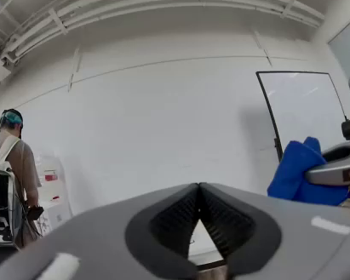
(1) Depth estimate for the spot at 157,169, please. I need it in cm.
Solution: 109.0 centimetres, roughly.
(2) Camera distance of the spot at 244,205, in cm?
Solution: 7.0 centimetres, roughly.
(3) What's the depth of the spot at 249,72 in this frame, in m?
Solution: Its depth is about 1.104 metres.
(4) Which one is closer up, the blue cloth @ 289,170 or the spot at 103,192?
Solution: The blue cloth @ 289,170 is closer.
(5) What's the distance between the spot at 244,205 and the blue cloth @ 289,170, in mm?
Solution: About 167 millimetres, straight-line.
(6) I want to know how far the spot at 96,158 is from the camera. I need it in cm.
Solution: That's 115.1 centimetres.
